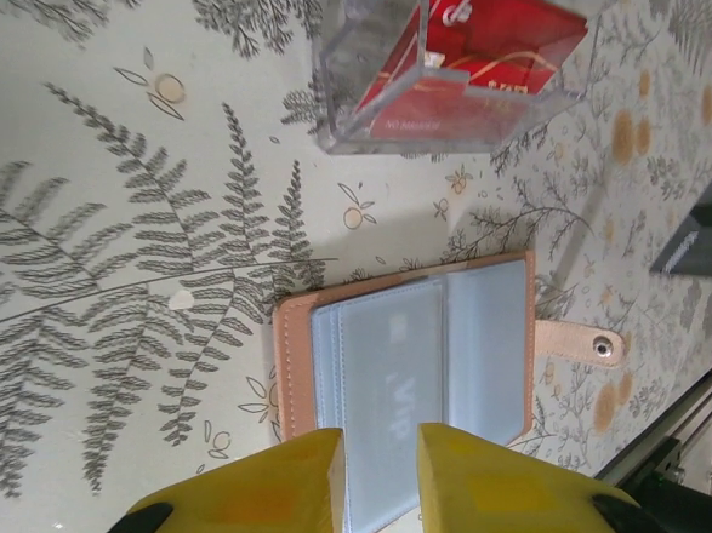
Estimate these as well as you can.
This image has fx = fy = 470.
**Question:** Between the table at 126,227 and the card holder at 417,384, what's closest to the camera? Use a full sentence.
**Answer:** The nearer to the camera, of the table at 126,227 and the card holder at 417,384, is the table.

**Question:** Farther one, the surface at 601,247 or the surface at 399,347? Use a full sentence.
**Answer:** Comparing the surface at 601,247 with the surface at 399,347, the object at greater depth is the surface at 601,247.

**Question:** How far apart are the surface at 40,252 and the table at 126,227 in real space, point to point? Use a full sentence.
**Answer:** The table at 126,227 lies at a distance from the surface at 40,252 of about 2.0 centimetres.

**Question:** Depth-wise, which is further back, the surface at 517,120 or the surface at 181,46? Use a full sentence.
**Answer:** Comparing how far the surface at 517,120 and the surface at 181,46 are from the camera, the farther is the surface at 517,120.

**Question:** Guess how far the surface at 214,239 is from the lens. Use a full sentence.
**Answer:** From the look of it, the surface at 214,239 is 14.1 centimetres from the camera.

